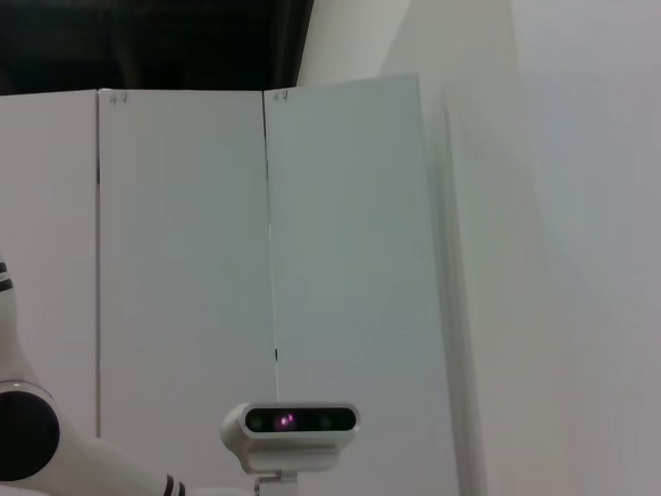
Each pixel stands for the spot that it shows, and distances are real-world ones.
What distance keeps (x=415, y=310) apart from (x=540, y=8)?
0.659m

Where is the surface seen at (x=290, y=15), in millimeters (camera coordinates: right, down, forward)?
(-179, -1034, 3072)

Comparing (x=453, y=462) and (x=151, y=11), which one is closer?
(x=453, y=462)

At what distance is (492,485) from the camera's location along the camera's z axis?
4.073 ft

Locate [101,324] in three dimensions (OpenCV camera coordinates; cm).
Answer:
(-48.1, 16.1, 147.4)

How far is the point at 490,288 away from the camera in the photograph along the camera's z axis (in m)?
1.216

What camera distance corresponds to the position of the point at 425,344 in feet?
4.585

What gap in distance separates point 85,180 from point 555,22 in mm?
1041

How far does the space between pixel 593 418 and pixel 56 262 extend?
3.660 feet

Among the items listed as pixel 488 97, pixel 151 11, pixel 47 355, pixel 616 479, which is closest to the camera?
pixel 616 479

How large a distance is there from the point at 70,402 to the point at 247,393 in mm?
361

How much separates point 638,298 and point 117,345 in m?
1.062

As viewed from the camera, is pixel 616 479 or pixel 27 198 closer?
pixel 616 479

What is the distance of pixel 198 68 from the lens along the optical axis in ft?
14.888

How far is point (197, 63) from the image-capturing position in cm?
446.7

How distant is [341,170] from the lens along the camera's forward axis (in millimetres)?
1505

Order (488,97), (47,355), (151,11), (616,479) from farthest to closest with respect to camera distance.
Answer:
(151,11), (47,355), (488,97), (616,479)

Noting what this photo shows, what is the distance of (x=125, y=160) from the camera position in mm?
1540

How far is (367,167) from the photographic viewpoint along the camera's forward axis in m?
1.498

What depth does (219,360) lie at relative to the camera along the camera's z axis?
57.25 inches

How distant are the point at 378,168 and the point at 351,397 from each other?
48.9 centimetres

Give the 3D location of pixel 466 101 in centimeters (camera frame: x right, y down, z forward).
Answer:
(25.4, -27.3, 128.0)

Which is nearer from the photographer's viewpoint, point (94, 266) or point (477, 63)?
point (477, 63)
